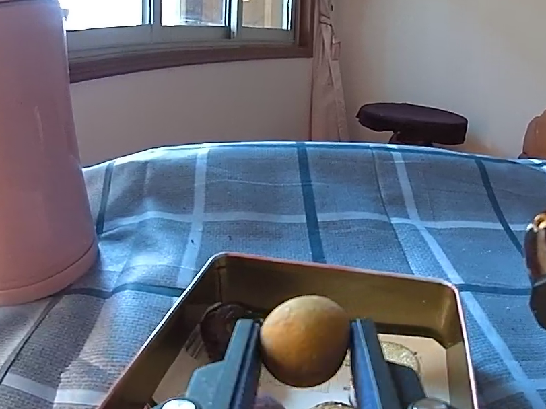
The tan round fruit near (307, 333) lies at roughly eleven centimetres from the camera.
